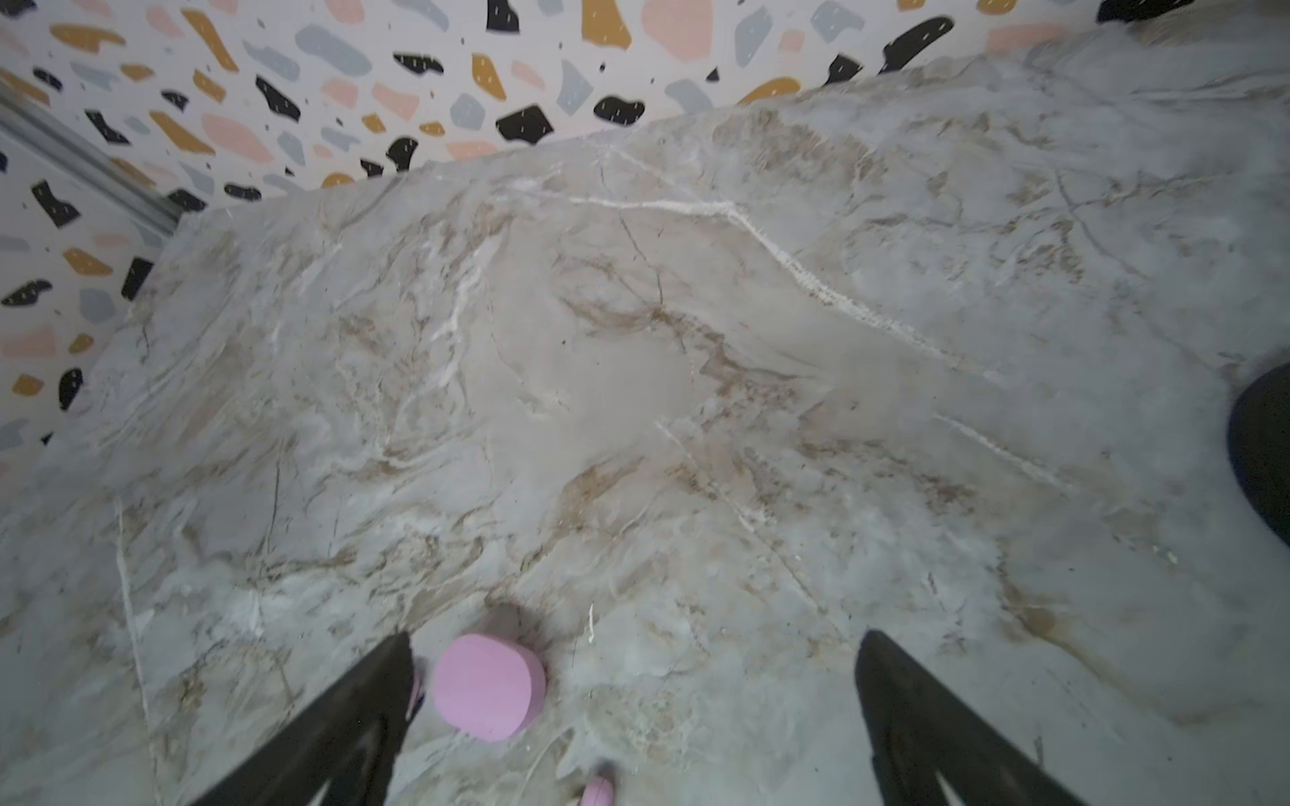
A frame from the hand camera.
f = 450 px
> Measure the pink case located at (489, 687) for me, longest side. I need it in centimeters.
Approx. 6.4 cm.
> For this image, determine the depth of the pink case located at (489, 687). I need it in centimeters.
Approx. 23.2 cm.
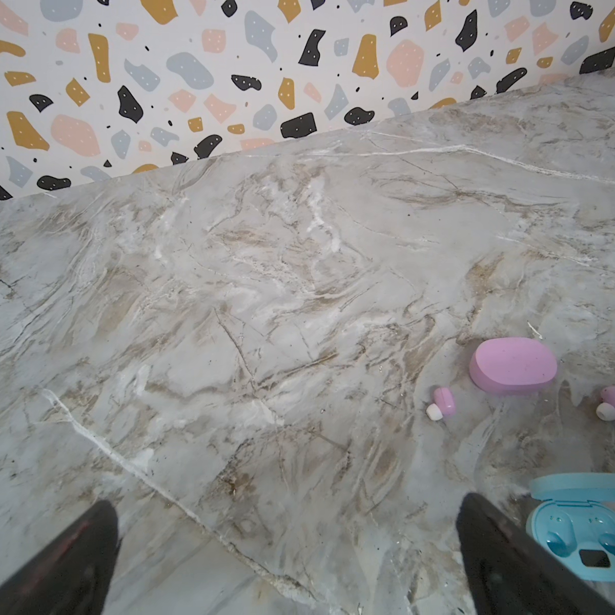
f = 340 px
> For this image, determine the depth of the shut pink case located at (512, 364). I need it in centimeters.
Approx. 27.0 cm.
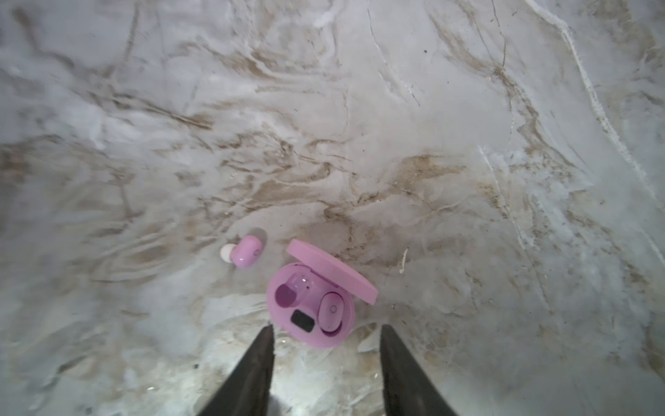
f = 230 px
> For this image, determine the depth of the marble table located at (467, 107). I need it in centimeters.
Approx. 21.2 cm.
